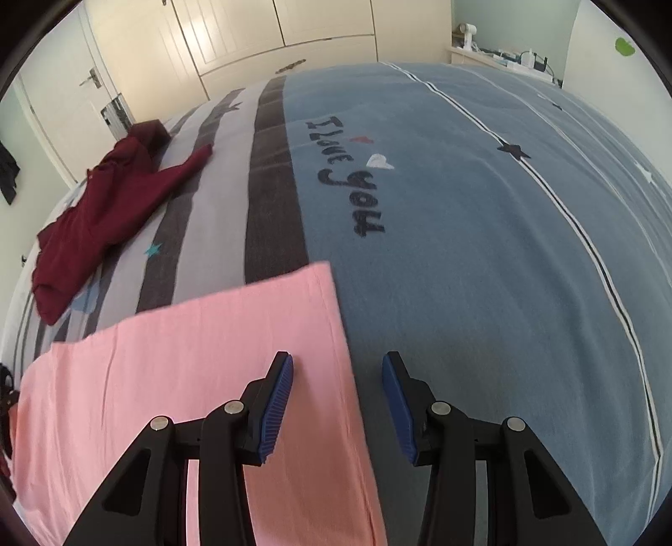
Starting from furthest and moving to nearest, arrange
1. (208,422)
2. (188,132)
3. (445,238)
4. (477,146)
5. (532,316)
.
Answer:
(188,132)
(477,146)
(445,238)
(532,316)
(208,422)

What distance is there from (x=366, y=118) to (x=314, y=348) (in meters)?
0.266

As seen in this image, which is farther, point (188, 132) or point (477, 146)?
point (188, 132)

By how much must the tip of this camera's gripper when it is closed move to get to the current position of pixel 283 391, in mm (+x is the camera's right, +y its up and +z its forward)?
(-24, -5, -27)

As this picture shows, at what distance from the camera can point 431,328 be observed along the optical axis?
12.8 cm

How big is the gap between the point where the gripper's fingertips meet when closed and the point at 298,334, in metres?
0.026

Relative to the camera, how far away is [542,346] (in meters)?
0.112

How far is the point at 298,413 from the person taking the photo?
0.113 metres

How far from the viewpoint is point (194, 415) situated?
0.116 meters

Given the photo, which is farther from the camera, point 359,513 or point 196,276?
point 196,276

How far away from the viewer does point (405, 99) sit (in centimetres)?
28.1

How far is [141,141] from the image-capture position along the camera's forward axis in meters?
0.263

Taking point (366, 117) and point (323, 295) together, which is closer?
point (323, 295)

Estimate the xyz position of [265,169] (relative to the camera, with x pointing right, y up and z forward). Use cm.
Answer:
(-6.7, 11.5, 21.7)

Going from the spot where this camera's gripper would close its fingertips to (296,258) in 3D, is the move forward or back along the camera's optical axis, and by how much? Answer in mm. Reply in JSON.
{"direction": "forward", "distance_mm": 30}

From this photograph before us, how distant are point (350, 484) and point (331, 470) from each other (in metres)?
0.011

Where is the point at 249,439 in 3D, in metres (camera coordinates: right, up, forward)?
(-0.027, -0.046, 0.067)

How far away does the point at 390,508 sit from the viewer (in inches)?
3.38

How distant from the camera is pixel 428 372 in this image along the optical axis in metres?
0.117

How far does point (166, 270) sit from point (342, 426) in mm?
172

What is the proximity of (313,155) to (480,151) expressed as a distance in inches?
6.58

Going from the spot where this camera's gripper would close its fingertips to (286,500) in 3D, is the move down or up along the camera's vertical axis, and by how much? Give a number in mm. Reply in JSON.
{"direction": "down", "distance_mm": 61}

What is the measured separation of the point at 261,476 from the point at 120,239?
0.823 feet

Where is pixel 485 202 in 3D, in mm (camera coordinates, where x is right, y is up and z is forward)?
(114, 69, 168)

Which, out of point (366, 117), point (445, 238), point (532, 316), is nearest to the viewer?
point (532, 316)

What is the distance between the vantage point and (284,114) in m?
0.290

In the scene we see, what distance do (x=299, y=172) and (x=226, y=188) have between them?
7.1cm
